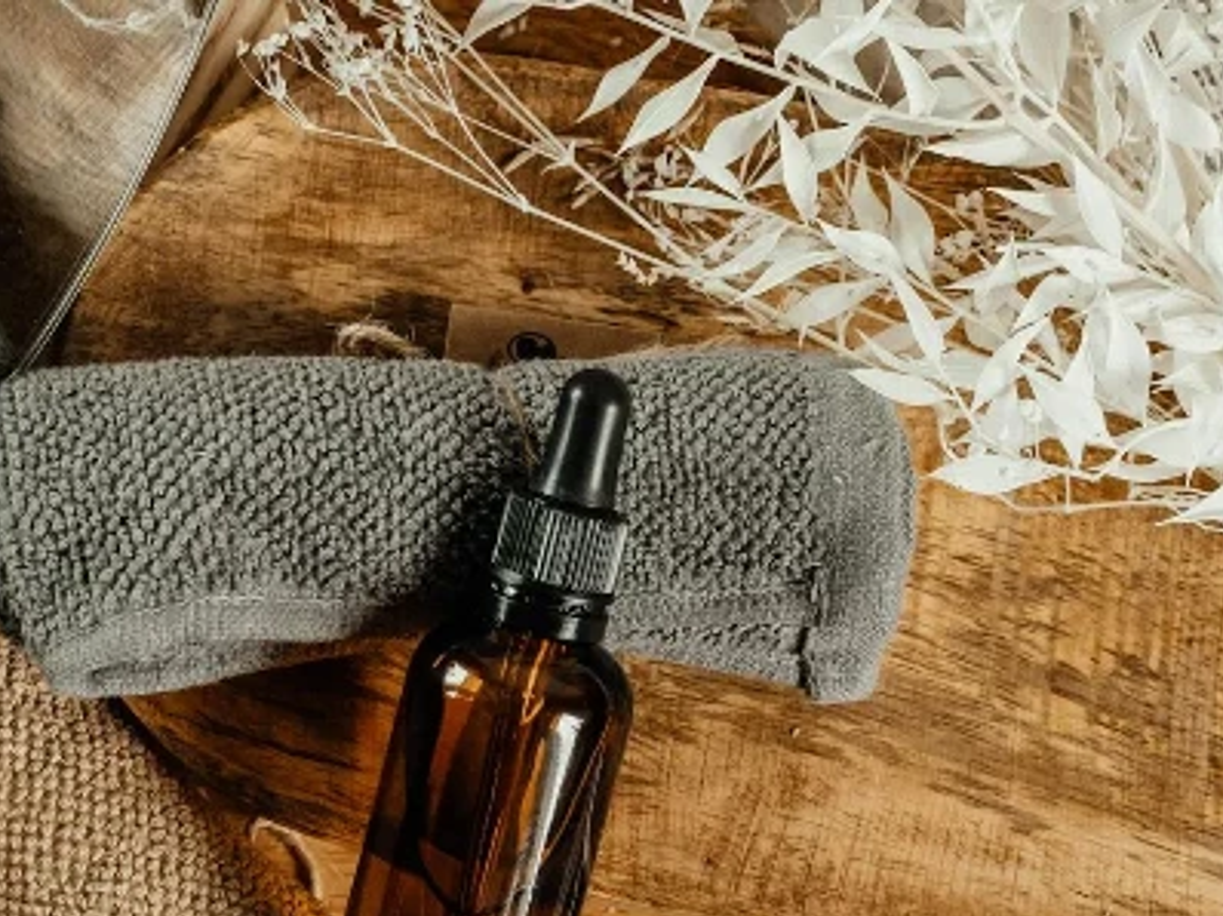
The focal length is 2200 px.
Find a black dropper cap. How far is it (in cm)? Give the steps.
Pixel: (570, 514)
Edges: (542, 631), (600, 370)
Span in pixels = √((600 - 542)² + (631 - 370)²) = 267 px
True span ≈ 4.3 cm
Depth = focal length · true span / span in pixels = 2200 · 4.3 / 267 = 35.4 cm
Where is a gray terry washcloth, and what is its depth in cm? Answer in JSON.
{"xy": [413, 508], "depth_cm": 36.8}
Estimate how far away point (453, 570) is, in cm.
37.2
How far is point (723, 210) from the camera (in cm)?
42.2
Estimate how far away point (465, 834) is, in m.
0.378
